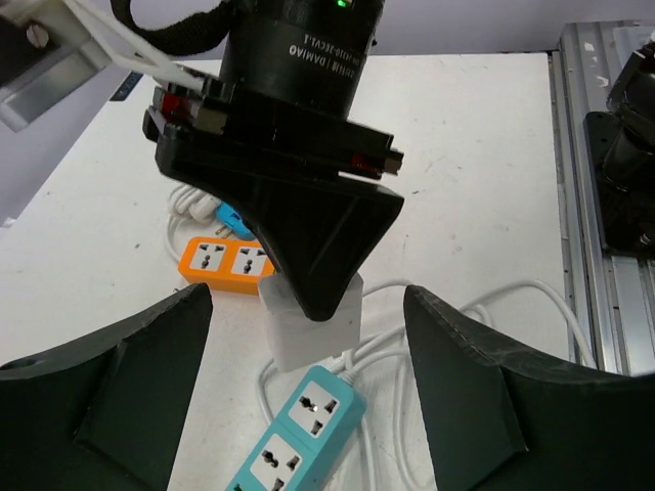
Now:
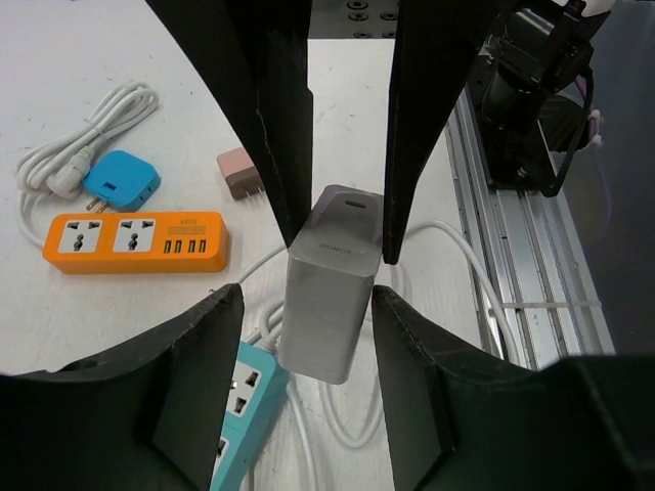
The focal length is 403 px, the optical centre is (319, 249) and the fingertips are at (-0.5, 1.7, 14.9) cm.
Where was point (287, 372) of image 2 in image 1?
[364, 406]
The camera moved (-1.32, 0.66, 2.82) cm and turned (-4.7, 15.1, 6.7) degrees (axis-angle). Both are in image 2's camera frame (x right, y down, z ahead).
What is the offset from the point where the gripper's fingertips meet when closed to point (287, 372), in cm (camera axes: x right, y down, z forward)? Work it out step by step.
Same point in image 1: (364, 406)
Lens distortion: small, but the shift is too small to rely on once the turn is undone
Depth ≈ 31.3 cm
Right of the camera = (x − centre x) × depth / focal length = (287 − 319) × 31.3 / 403 = -2.5 cm
Down from the camera = (y − centre y) × depth / focal length = (372 − 249) × 31.3 / 403 = 9.6 cm
From the fingertips = (right, down, depth) − fingertips = (-2.5, 9.6, 31.3) − (-0.5, 1.7, 14.9) = (-2.0, 7.9, 16.4) cm
Would closing now pinch that exact spot? no
